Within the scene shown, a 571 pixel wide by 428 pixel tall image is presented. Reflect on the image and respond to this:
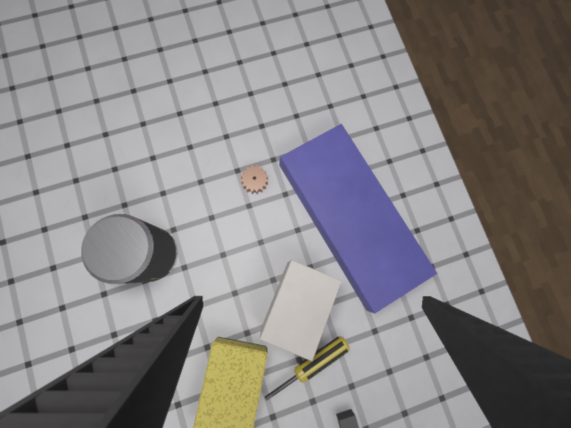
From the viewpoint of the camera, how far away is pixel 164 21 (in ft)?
1.73

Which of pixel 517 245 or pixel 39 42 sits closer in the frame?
pixel 39 42

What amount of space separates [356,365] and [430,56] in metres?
1.50

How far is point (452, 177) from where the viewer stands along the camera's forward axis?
19.93 inches

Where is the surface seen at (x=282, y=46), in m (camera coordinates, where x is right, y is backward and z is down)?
(-0.005, -0.529, -0.259)

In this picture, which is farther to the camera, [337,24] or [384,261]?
[337,24]

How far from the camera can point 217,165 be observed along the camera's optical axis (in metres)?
0.49

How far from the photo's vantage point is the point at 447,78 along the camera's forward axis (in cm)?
150.7

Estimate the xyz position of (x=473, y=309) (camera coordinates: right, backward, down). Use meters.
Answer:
(0.261, -0.474, 0.133)

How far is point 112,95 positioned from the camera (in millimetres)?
500

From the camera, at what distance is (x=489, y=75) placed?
1521 mm

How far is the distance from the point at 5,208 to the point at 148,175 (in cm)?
19.3

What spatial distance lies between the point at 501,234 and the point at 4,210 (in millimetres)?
1573

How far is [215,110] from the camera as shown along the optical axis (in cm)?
50.5

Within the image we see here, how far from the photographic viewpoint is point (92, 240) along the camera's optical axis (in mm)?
356

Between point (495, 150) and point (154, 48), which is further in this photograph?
point (495, 150)

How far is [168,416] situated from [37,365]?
0.18 meters
